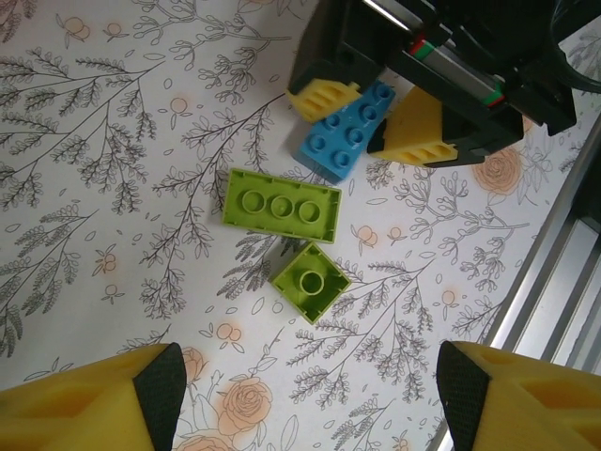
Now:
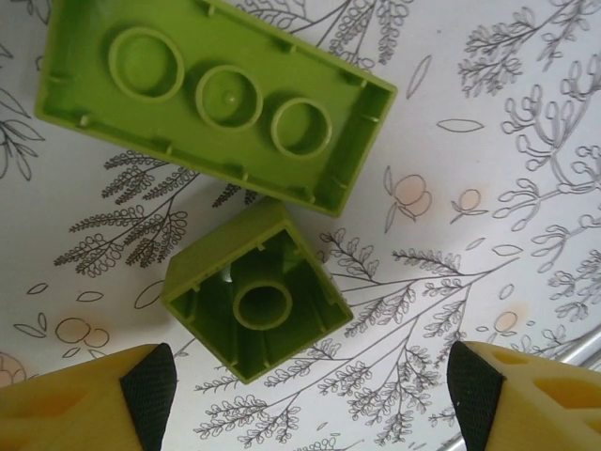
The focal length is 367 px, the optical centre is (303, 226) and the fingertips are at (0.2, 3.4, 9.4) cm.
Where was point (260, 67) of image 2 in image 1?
[291, 194]
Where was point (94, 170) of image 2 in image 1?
[232, 248]
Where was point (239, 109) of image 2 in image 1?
[286, 210]
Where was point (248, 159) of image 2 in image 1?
[293, 227]
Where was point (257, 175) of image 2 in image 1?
[298, 232]
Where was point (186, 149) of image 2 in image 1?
[270, 227]
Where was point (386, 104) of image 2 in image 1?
[338, 196]
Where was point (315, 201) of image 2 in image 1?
[323, 238]
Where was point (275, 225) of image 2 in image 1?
[309, 244]
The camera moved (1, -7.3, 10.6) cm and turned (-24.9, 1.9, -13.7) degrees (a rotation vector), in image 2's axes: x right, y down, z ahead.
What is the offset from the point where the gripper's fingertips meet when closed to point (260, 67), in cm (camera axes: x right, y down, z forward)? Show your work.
Same point in image 1: (291, 194)
Lens distortion: small
With the camera's turn undone = (291, 194) rotated by (24.9, -1.9, 13.7) degrees = (306, 13)
Shift in y = 13 - 67 = -54 px
Pixels from centre = 13 - 226 = -213 px
Depth = (focal length · move down - pixels from centre · move ahead) / shift = (367 · (-7.3) - (-213) · 10.6) / (-54) = (-2679.1 - (-2257.8)) / (-54) = -421.3 / (-54) = 7.8 cm
Right of the camera = (x - centre x) · depth / focal length = (260 - 303) · 7.8 / 367 = -0.9 cm
Down from the camera = (y - centre y) · depth / focal length = (67 - 226) · 7.8 / 367 = -3.4 cm
Offset = (right, down, depth) - fingertips = (-0.9, -3.4, 7.8) - (0.2, 3.4, 9.4) = (-1.1, -6.8, -1.6) cm
If I closed now, would that point be between the fingertips? no
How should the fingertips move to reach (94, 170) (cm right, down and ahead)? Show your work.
Same point in image 1: (232, 248)
Lens distortion: small
With the camera's turn undone = (232, 248) rotated by (24.9, -1.9, 13.7) degrees = (230, 61)
Shift in x = 230 - 94 = 136 px
Pixels from centre = 230 - 303 = -73 px
Depth = (focal length · move right - pixels from centre · move ahead) / shift = (367 · 1 - (-73) · 10.6) / 136 = (367 - (-773.8)) / 136 = 1140.8 / 136 = 8.4 cm
Right of the camera = (x - centre x) · depth / focal length = (94 - 303) · 8.4 / 367 = -4.8 cm
Down from the camera = (y - centre y) · depth / focal length = (170 - 226) · 8.4 / 367 = -1.3 cm
Offset = (right, down, depth) - fingertips = (-4.8, -1.3, 8.4) - (0.2, 3.4, 9.4) = (-5.0, -4.7, -1.0) cm
If I closed now, would that point be between the fingertips? no
